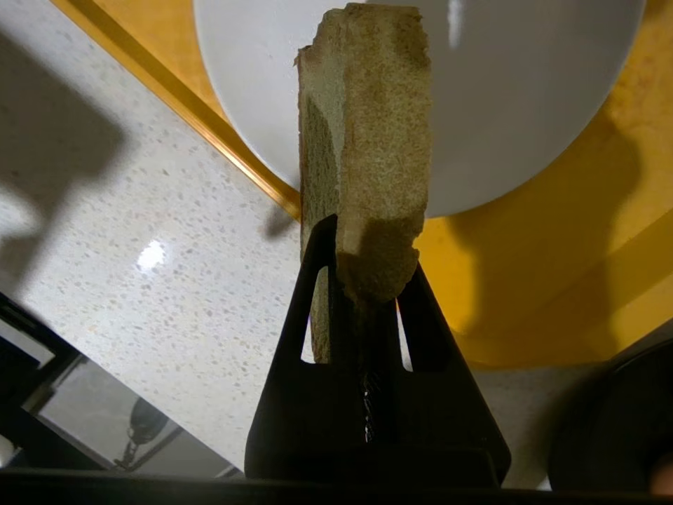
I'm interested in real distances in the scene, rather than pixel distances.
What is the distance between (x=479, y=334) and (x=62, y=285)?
276 mm

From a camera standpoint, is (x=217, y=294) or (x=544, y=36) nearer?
(x=544, y=36)

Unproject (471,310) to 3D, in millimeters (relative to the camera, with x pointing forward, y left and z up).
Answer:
(292, -85, -37)

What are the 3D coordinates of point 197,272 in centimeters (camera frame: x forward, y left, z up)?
(28.5, 8.9, -1.3)

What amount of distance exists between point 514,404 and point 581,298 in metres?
0.09

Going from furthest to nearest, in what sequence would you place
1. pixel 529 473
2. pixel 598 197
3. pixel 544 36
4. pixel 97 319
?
pixel 529 473 → pixel 97 319 → pixel 598 197 → pixel 544 36

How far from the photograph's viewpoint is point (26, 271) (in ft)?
0.94

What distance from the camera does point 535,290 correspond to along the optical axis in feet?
0.94

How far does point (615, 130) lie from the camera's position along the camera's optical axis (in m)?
0.25

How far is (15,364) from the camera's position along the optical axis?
0.39 meters

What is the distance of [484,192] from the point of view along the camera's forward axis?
239 millimetres

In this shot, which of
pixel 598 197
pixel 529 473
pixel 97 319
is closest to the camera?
pixel 598 197

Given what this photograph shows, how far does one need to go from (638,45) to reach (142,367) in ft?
1.15

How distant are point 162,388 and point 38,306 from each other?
0.335ft

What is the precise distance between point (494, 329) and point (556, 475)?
0.418 feet

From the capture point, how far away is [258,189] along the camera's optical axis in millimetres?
263

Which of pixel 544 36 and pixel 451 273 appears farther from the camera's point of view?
pixel 451 273

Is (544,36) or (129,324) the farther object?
(129,324)

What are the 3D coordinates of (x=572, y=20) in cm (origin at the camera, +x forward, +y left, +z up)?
(21.3, -10.8, 10.7)

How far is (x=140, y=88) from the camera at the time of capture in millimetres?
240

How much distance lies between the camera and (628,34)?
0.21m

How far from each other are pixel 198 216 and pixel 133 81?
0.08 m

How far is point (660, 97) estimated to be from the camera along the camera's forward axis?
0.785 feet
